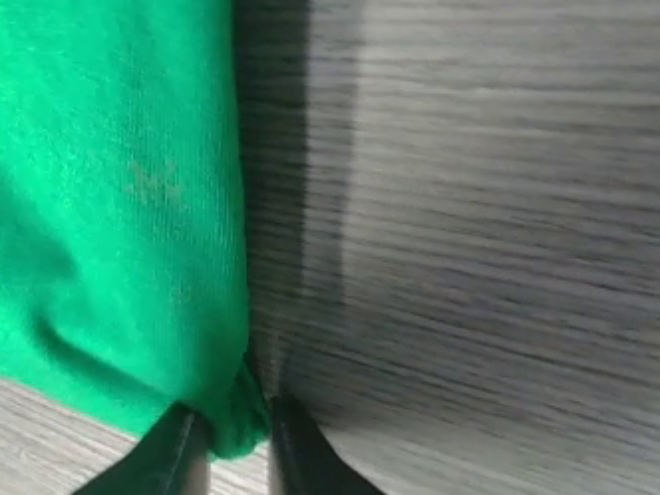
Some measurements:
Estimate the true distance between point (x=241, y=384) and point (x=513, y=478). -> The distance is about 5 centimeters.
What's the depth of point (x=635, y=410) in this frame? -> 11 centimeters, roughly.
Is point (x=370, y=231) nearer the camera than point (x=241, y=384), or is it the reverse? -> That's point (x=370, y=231).
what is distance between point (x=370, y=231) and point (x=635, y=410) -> Close to 4 centimeters.
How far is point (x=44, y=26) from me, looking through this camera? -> Point (x=44, y=26) sits about 12 centimeters away.
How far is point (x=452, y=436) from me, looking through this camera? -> Maybe 13 centimeters.
